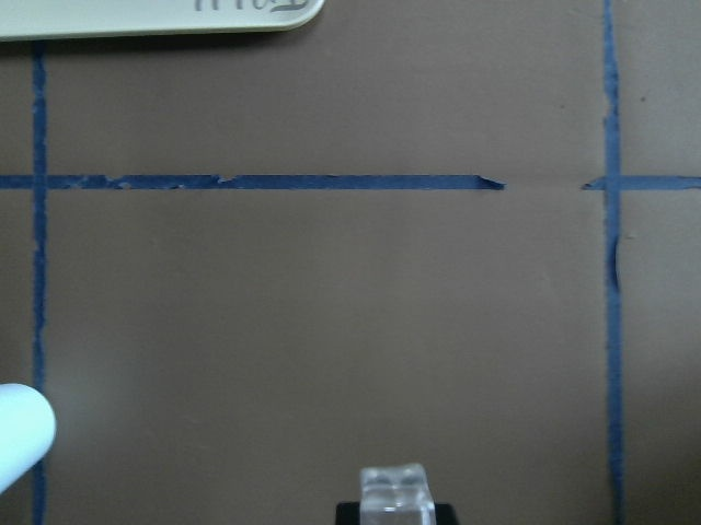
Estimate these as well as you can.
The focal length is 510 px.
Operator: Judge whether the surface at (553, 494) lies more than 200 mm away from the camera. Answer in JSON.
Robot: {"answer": true}
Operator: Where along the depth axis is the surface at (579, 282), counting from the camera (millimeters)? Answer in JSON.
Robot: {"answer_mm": 345}
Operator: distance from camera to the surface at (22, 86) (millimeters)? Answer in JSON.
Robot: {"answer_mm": 354}
